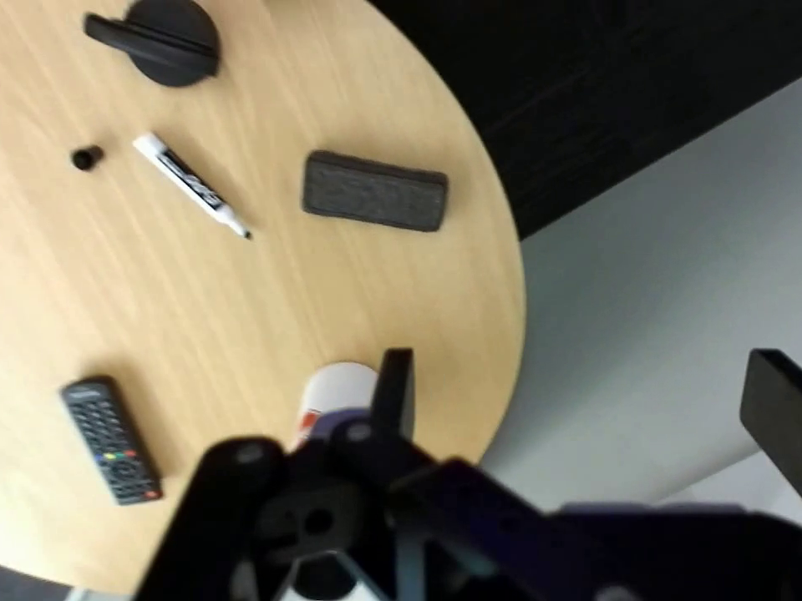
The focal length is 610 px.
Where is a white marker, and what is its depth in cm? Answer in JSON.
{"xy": [191, 183], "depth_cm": 53.1}
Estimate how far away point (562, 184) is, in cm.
142.7
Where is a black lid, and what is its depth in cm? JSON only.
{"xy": [177, 53], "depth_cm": 44.6}
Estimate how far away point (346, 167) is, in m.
0.526
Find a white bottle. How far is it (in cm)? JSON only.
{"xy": [339, 385], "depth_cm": 60.9}
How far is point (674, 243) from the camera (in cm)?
105.0
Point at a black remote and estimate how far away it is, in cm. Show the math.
Position in the image: (112, 441)
Opposite edges: (90, 452), (136, 431)
Size in the image = √((136 − 90)² + (452 − 431)²) = 51 px
True size ≈ 5.1 cm
Distance from the camera = focal length × true size / size in the image = 610 × 5.1 / 51 = 61.0 cm
